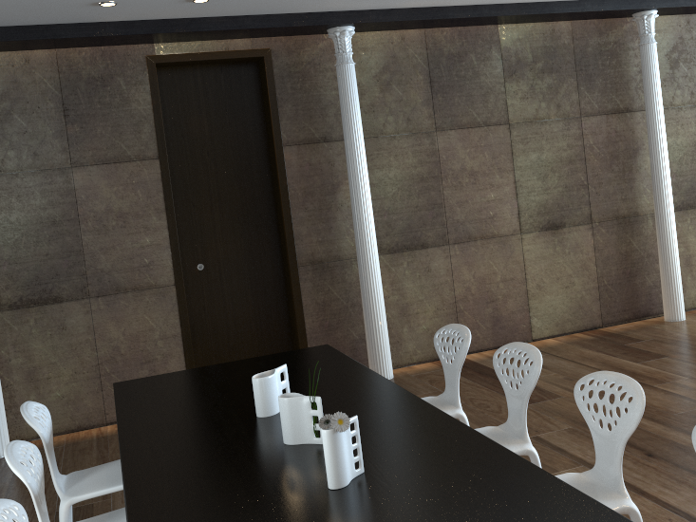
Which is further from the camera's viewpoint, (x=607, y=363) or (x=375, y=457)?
(x=607, y=363)

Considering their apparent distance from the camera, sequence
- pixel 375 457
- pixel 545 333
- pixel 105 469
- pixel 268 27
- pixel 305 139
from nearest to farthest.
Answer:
1. pixel 375 457
2. pixel 105 469
3. pixel 268 27
4. pixel 305 139
5. pixel 545 333

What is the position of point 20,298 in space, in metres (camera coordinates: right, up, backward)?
(-2.44, -0.27, -6.44)

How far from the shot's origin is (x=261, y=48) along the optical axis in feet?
22.4

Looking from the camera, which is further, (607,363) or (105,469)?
(607,363)

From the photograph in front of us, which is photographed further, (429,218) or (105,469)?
(429,218)

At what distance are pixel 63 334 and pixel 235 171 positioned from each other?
1.85 metres

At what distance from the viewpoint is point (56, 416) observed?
657cm

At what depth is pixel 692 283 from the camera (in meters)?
8.15

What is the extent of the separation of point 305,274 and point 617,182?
124 inches

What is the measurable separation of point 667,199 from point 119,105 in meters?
4.91

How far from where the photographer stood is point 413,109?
7.23 m

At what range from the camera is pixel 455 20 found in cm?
693

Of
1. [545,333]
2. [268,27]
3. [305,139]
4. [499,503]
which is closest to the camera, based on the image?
[499,503]

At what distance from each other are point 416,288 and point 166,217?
219 centimetres

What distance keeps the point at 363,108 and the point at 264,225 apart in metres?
1.30

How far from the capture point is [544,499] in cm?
233

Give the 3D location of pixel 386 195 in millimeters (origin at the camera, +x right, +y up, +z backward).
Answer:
(335, 559, -7205)

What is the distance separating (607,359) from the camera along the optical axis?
22.0ft

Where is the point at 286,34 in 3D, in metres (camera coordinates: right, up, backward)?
(-0.50, 1.83, -6.77)

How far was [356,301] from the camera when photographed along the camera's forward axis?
7187 mm

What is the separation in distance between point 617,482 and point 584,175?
512 cm

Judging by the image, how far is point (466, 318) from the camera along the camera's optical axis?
7482 millimetres
